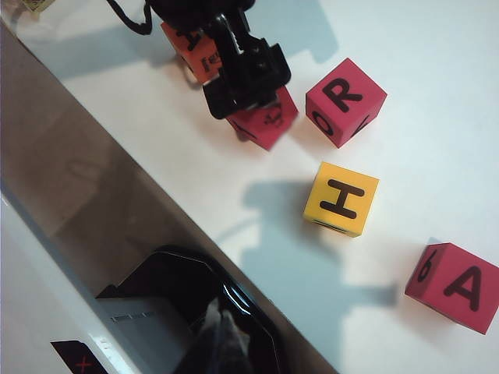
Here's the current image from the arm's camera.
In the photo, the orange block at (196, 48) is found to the left of the gripper.
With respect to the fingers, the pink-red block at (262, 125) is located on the right.
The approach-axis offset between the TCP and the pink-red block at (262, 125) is 10 in.
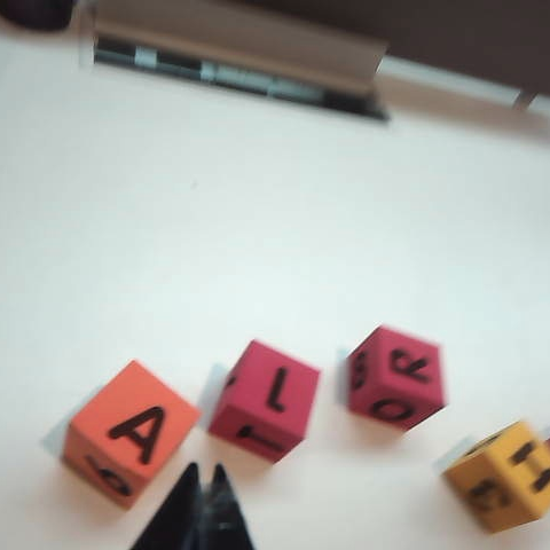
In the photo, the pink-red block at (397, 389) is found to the right of the gripper.
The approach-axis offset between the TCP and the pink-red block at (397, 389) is 8 in.
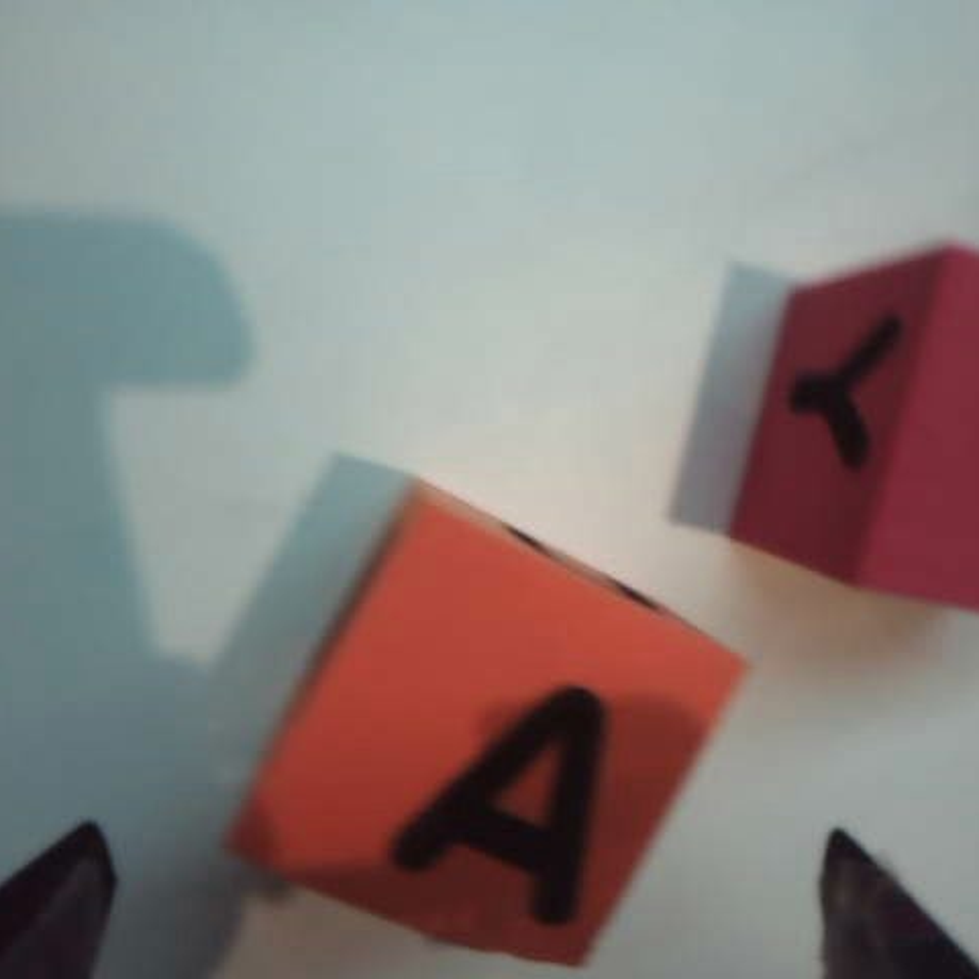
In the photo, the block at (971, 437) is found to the right of the gripper.
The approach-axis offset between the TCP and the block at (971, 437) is 2 in.
